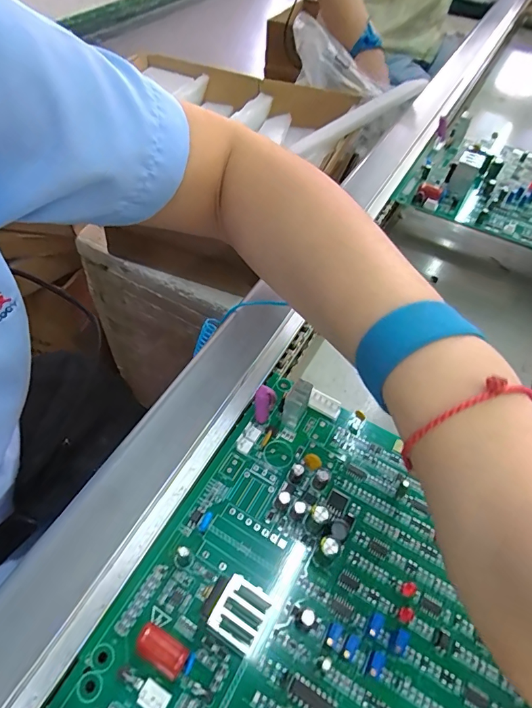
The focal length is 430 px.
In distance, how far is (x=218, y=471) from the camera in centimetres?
24.1

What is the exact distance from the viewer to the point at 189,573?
210 mm

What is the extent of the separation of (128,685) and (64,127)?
244mm

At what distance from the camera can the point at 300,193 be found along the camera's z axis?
224mm

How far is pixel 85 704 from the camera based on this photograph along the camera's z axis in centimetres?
17.7

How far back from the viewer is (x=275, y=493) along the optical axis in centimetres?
23.7

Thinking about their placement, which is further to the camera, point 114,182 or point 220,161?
point 220,161

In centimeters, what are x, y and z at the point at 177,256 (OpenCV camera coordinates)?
(-13.2, -14.5, 62.6)

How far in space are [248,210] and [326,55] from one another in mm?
664

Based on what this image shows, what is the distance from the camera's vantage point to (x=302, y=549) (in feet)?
0.724

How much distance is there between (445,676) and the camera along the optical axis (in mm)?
196

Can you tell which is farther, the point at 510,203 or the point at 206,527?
the point at 510,203

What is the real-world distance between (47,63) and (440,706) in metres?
0.321

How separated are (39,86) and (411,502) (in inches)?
10.61

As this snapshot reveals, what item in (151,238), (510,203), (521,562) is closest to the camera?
(521,562)

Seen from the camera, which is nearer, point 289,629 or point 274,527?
point 289,629

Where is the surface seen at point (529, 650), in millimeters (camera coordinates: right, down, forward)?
(65, 73, 111)

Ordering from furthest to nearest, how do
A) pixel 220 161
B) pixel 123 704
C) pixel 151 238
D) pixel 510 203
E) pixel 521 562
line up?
pixel 151 238 → pixel 510 203 → pixel 220 161 → pixel 123 704 → pixel 521 562

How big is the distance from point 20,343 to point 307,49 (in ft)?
2.621

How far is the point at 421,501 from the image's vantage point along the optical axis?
0.240 m

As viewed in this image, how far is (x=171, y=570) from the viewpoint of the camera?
0.210 meters

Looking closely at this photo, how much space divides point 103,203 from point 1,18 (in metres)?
0.080

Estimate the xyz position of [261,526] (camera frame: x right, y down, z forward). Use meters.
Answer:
(-0.003, 0.090, 0.226)
